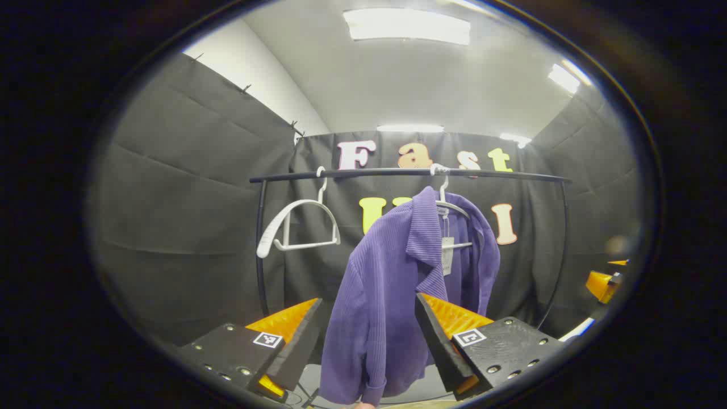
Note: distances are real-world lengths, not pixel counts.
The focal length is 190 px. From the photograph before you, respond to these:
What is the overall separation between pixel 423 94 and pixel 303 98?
1615 mm

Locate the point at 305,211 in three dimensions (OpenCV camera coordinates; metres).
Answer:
(-0.376, 0.031, 1.146)

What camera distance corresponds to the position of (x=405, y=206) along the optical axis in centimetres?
28.5

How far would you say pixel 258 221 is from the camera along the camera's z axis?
16.88 inches

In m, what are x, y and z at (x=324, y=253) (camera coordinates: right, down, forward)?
(-0.230, 0.312, 1.033)

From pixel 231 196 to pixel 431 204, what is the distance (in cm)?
92.4

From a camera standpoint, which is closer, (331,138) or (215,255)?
(215,255)

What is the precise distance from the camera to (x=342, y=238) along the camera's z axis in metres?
1.07

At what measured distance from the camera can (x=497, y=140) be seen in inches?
43.46

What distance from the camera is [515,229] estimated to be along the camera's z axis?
2.908 ft

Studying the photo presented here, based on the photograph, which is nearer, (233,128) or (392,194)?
(233,128)

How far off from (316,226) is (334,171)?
771 millimetres

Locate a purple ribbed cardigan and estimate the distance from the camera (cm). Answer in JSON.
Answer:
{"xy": [392, 284], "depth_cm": 23.7}

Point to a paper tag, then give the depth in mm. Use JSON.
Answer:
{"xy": [447, 254], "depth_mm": 352}

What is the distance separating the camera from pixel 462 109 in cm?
207.4

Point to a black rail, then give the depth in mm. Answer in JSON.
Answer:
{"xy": [409, 171], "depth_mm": 382}

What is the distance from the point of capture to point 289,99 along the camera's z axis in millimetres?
1594

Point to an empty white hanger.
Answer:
(297,227)

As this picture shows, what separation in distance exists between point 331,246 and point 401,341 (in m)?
0.87

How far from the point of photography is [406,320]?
0.23m
